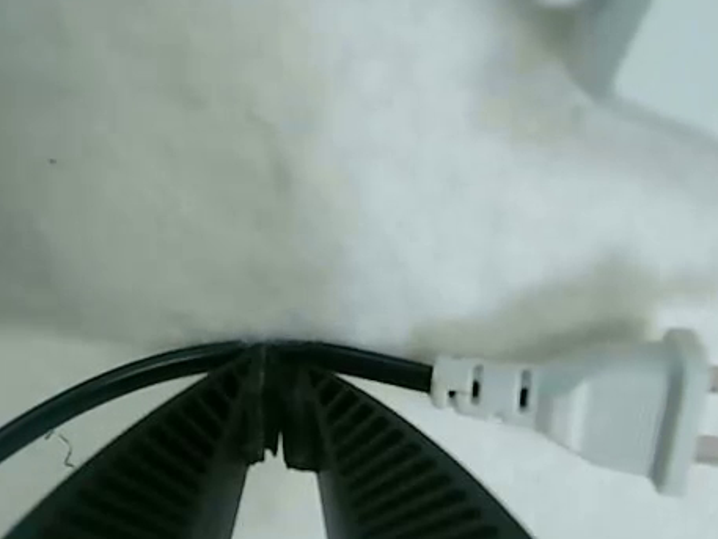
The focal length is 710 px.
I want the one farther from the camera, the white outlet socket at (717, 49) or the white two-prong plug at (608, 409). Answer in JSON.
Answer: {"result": "white two-prong plug"}
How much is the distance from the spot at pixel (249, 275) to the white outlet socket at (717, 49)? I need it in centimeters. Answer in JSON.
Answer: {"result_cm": 8.6}
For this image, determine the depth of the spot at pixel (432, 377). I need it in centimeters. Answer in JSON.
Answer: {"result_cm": 14.0}
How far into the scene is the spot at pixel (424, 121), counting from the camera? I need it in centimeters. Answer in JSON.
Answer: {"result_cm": 12.5}
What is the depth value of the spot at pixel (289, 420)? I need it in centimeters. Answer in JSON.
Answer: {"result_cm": 12.2}
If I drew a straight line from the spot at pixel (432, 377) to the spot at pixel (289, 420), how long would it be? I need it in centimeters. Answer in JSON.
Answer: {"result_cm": 3.3}
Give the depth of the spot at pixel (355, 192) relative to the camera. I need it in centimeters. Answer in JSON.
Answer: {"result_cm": 13.1}
